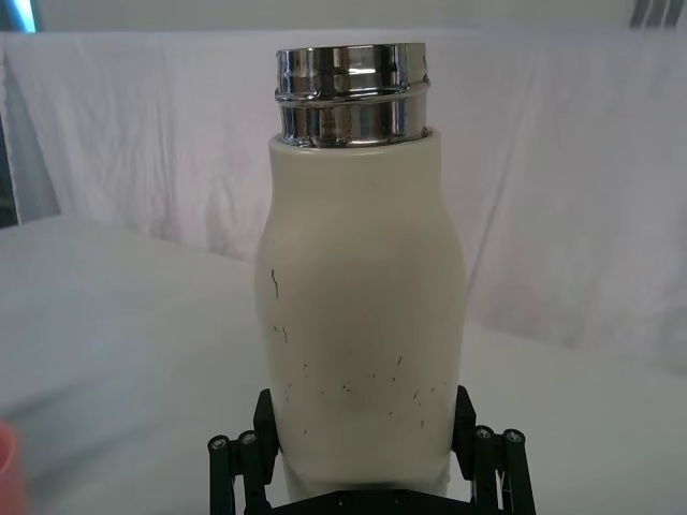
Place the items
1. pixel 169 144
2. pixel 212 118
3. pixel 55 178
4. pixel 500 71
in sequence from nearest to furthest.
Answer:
pixel 500 71 < pixel 212 118 < pixel 169 144 < pixel 55 178

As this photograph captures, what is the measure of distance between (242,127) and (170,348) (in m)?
0.342

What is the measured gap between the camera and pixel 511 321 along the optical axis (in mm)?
516

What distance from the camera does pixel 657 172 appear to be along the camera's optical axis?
1.329 ft

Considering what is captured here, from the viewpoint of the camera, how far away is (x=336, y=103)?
0.101m

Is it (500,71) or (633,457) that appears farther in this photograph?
(500,71)

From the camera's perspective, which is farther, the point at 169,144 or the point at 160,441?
the point at 169,144

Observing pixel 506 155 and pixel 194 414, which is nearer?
pixel 194 414

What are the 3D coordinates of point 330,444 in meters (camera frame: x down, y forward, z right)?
(0.057, 0.132, -0.005)

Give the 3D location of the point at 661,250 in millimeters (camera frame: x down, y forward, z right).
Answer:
(-14, 425, 319)

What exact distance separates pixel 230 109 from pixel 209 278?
0.806ft

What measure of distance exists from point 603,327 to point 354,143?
1.576ft

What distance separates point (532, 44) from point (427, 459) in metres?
0.427

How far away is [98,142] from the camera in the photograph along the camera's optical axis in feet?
2.461

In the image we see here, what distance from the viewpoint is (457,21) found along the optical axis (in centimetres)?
62.9

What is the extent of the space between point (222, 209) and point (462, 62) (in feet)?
1.350

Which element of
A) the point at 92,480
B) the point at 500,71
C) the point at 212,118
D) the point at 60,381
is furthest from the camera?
the point at 212,118

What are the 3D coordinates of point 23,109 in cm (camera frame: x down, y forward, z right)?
(-29.9, 81.1, -62.7)

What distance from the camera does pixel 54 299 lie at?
48.6 centimetres

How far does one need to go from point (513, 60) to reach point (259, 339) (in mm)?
385

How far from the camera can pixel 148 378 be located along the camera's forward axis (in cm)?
36.8

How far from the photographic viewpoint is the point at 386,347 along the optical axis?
0.116 m

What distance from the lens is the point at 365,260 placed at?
10.6 cm
